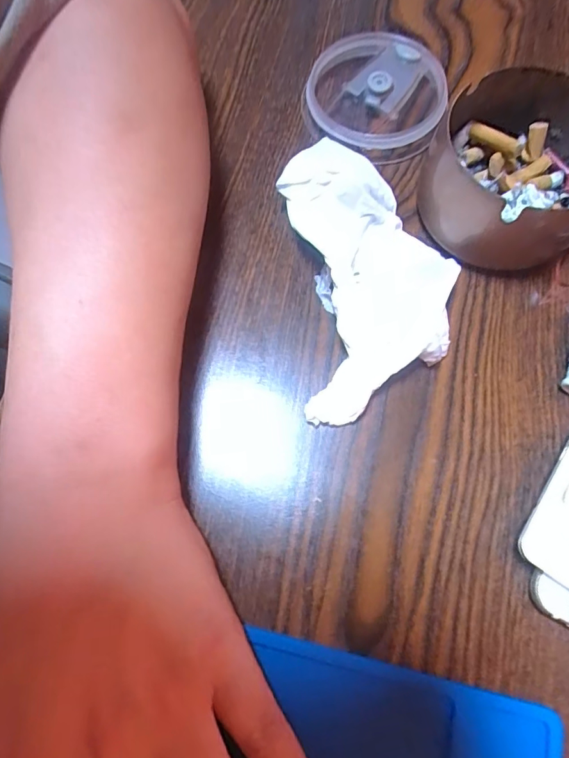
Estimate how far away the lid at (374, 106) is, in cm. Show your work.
Endpoints: (301, 99), (447, 99)
Actual size ≈ 8.5 cm
Size in the image = 447 - 301 = 146 px
Focal length ≈ 470 px
Depth = focal length × actual size / size in the image = 470 × 8.5 / 146 = 27.4 cm
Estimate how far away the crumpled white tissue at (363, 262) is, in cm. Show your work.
Endpoints: (325, 137), (360, 416)
Actual size ≈ 14.0 cm
Size in the image = √((360 - 325)² + (416 - 137)²) = 281 px
Depth = focal length × actual size / size in the image = 470 × 14.0 / 281 = 23.4 cm
